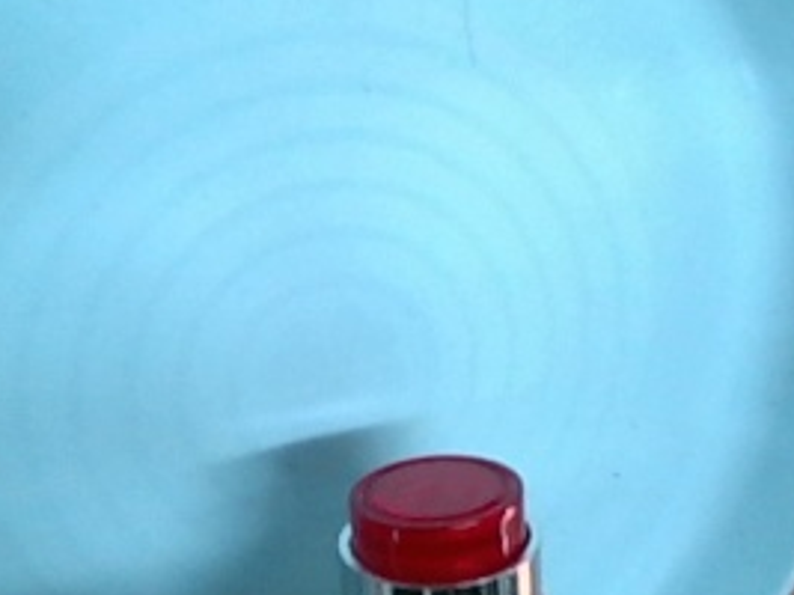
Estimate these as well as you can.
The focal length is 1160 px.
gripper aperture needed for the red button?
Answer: 0.8 inches
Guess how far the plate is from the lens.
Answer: 6.1 inches
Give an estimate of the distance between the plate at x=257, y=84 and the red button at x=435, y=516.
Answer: 2.5 inches
